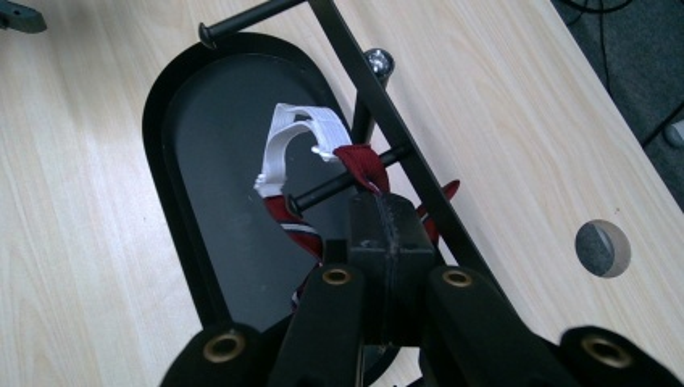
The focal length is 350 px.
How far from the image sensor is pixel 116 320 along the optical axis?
10.66 inches

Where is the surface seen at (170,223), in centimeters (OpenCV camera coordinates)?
(-13.8, 2.4, 28.2)

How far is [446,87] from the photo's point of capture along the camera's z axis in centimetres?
32.6

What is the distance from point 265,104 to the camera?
12.22 inches

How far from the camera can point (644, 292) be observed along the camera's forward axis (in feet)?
0.967

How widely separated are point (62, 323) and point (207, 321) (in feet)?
0.369

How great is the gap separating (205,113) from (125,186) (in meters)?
0.091

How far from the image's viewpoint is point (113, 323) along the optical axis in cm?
27.0

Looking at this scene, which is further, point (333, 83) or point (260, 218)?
point (333, 83)

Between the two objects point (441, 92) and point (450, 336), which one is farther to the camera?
point (441, 92)

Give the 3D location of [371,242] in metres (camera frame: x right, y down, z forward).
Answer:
(0.007, 0.011, 0.081)

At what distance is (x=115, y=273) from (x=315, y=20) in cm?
28.4

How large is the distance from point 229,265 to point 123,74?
0.658 feet

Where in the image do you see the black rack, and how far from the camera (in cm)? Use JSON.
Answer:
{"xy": [379, 104], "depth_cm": 12.3}

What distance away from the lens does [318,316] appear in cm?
6.1

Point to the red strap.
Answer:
[365, 163]

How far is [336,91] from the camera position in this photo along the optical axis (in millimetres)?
320

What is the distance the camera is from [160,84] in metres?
0.296

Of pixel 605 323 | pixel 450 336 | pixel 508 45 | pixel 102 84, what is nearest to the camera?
pixel 450 336
